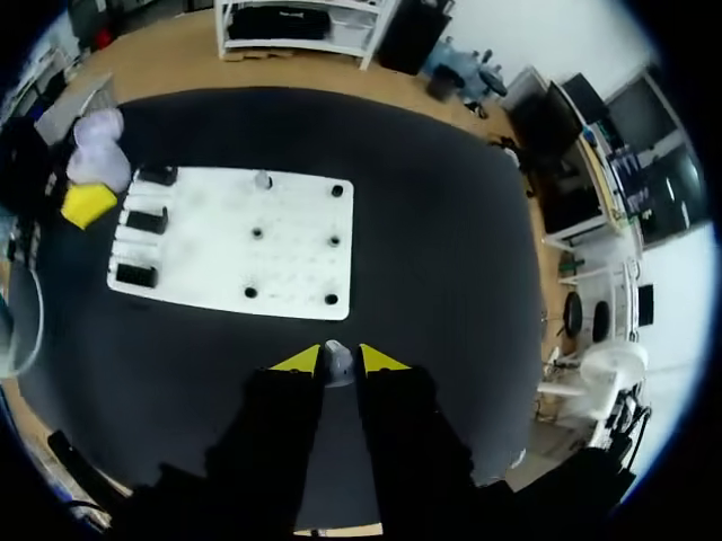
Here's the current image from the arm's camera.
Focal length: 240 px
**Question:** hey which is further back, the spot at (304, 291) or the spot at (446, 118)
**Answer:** The spot at (446, 118) is more distant.

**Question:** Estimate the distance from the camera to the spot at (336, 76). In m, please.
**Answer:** Estimated at 1.349 meters.

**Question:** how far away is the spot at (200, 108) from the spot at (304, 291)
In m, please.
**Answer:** I'd say 0.322 meters.

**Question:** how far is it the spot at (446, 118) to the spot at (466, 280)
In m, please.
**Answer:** Looks like 1.778 meters.

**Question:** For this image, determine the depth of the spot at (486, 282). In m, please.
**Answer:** Somewhere near 0.307 meters.

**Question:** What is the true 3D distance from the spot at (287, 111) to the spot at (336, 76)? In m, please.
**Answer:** My estimate is 1.558 meters.

